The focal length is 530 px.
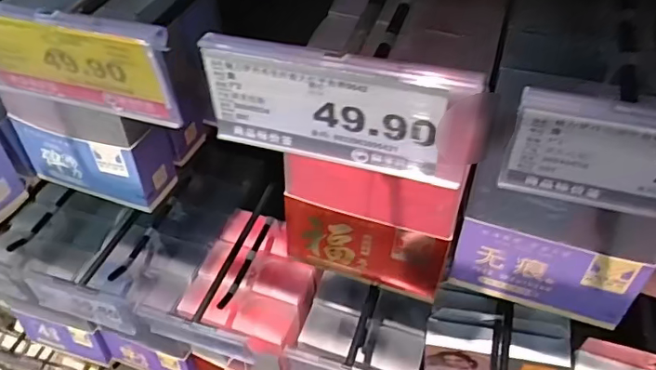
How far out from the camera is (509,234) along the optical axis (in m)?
0.329

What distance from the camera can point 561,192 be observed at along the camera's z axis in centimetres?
19.9

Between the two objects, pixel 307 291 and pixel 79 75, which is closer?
pixel 79 75

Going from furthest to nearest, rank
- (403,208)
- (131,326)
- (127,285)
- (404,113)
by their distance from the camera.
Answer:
(127,285) → (131,326) → (403,208) → (404,113)

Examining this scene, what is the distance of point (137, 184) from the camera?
0.413 m

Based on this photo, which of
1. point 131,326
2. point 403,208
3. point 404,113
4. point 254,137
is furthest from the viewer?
point 131,326

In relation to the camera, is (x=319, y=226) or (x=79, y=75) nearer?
(x=79, y=75)

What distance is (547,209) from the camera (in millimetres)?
309

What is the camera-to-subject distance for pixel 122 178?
1.361 ft

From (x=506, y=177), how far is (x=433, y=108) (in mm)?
45

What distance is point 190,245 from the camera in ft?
1.857

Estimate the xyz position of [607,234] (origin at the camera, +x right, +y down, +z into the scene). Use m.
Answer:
(0.160, 0.028, 0.303)

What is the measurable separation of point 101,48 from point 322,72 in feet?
0.306

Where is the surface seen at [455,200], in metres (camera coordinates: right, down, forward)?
(0.074, 0.009, 0.306)

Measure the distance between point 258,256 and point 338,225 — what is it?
22.1 cm

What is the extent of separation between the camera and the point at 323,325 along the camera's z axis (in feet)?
1.630

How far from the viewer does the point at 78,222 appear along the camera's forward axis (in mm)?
585

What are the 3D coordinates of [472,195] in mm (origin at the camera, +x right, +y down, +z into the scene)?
(88, 6, 321)

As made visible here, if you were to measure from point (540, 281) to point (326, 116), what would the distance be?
0.217m

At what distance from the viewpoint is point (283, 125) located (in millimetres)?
210

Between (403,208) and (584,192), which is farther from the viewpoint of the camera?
(403,208)

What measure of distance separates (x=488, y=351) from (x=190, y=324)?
248mm

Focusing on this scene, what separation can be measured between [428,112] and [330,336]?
347mm
